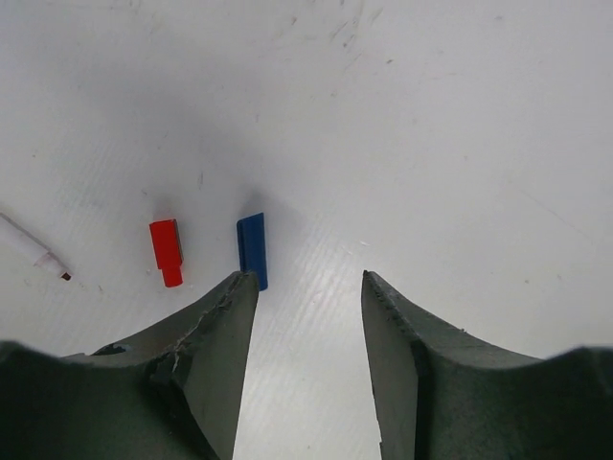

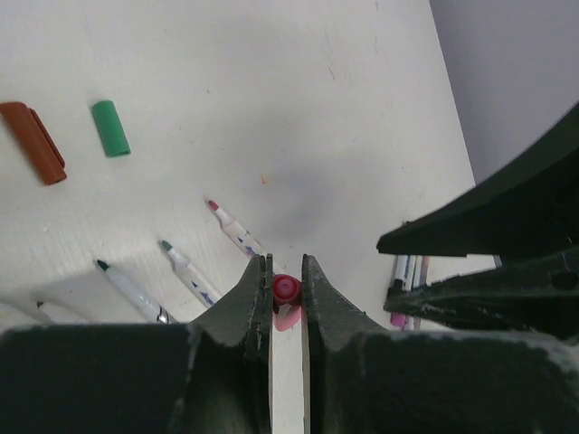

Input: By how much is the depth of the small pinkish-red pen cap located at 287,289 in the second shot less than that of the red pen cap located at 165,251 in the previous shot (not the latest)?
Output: 57 mm
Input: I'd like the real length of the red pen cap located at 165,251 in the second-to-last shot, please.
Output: 34 mm
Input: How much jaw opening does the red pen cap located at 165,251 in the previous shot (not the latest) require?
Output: 12 mm
